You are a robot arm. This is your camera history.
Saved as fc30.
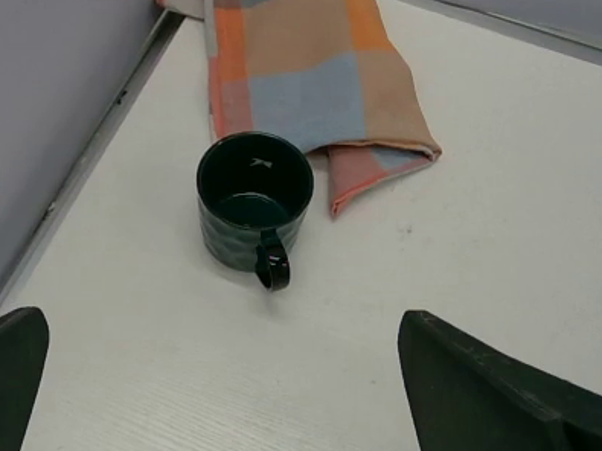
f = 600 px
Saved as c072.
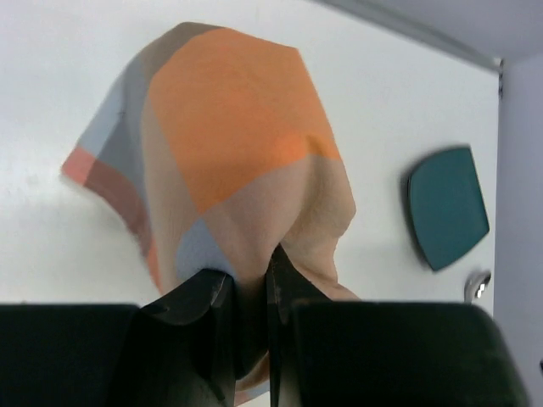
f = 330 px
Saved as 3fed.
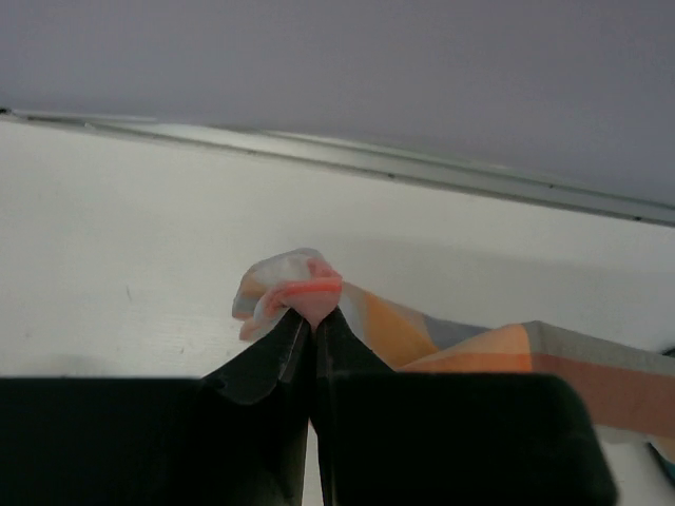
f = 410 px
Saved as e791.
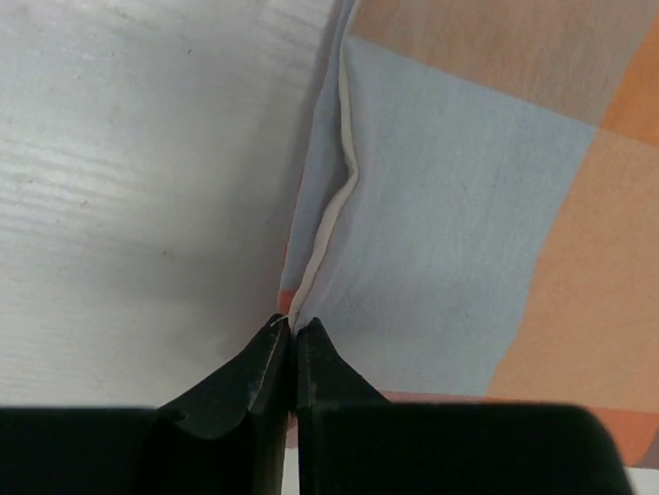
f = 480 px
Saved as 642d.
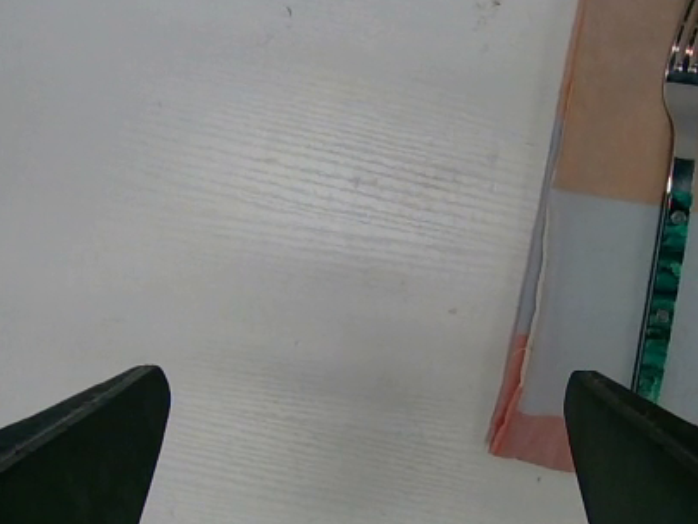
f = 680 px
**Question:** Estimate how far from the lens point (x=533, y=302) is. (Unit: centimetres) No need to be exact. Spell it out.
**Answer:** thirty-one centimetres

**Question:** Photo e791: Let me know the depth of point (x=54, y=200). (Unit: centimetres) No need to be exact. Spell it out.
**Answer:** thirteen centimetres

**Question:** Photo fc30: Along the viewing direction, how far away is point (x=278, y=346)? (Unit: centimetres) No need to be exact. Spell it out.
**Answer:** forty-seven centimetres

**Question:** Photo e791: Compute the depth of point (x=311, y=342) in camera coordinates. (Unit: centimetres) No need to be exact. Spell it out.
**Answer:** eleven centimetres

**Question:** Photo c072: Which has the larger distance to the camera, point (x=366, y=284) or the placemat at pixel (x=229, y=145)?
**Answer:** point (x=366, y=284)

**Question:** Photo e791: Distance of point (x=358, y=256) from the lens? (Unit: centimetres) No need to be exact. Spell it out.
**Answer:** fifteen centimetres

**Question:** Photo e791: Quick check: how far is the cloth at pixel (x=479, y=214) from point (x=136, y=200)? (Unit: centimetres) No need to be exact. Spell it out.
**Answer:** eleven centimetres

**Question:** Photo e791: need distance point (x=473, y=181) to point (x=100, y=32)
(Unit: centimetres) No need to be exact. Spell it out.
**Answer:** eleven centimetres

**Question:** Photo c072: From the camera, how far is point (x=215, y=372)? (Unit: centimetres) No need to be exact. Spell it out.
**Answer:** seven centimetres

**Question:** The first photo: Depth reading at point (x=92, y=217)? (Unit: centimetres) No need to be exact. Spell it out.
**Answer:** fifty-one centimetres

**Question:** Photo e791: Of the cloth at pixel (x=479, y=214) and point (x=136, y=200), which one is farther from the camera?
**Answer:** the cloth at pixel (x=479, y=214)

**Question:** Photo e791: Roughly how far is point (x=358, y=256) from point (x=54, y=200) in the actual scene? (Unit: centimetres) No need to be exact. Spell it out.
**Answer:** nine centimetres

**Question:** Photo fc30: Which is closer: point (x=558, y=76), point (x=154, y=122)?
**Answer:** point (x=154, y=122)

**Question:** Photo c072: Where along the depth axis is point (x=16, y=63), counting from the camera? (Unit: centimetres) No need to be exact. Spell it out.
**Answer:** twenty-nine centimetres

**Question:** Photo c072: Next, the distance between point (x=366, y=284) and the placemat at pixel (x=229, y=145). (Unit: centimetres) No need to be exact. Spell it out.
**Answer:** forty-two centimetres

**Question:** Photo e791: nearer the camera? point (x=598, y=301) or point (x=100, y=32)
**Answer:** point (x=100, y=32)

